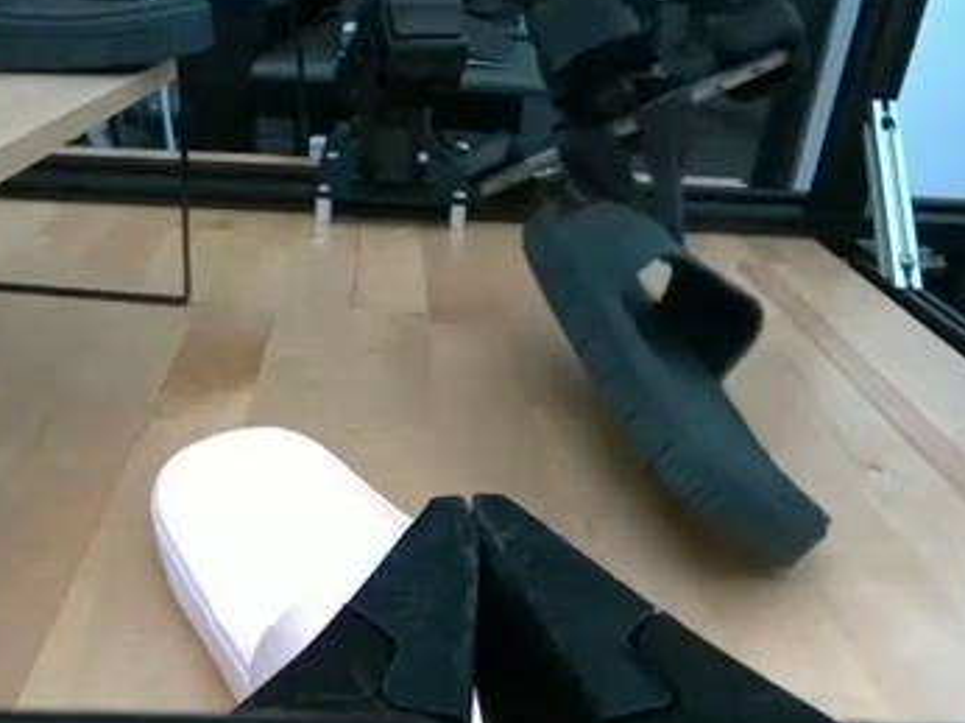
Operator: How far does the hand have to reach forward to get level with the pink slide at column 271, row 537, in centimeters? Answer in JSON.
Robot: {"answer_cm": 18.2}
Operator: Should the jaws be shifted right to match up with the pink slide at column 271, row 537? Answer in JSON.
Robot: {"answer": false}
